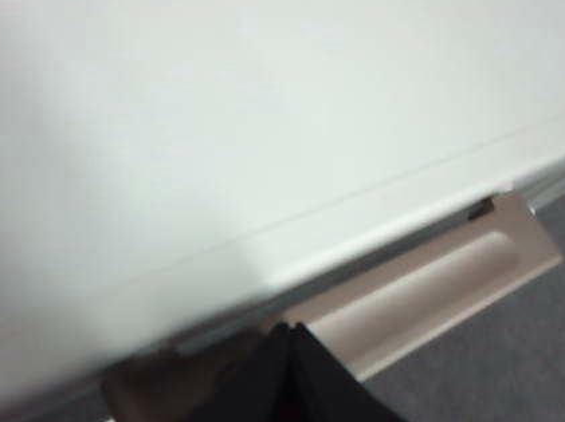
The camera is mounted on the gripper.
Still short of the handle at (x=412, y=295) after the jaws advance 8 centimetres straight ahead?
No.
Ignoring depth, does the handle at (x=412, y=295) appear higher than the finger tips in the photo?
Yes.
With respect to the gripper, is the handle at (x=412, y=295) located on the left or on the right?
I'd say right.
